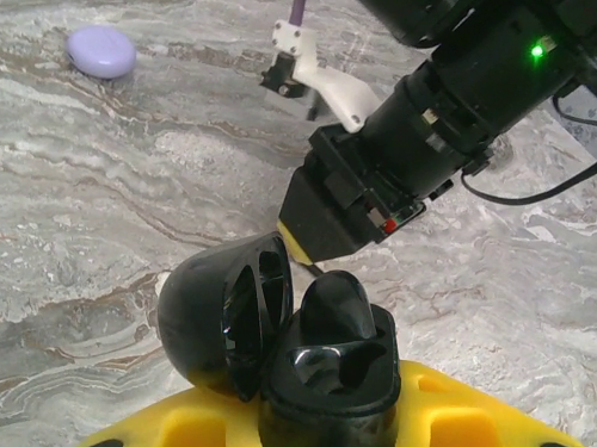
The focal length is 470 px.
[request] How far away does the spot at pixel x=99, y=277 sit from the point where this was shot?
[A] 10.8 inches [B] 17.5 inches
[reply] A
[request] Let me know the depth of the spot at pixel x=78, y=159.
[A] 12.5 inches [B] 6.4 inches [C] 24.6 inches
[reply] A
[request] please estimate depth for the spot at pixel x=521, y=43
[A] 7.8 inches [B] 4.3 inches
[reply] A
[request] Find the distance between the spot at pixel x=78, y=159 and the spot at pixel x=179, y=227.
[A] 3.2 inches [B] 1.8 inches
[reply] A
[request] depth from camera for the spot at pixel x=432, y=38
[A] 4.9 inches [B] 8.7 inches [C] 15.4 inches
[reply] B
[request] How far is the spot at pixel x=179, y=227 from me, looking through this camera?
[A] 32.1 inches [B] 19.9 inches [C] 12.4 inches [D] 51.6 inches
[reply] C
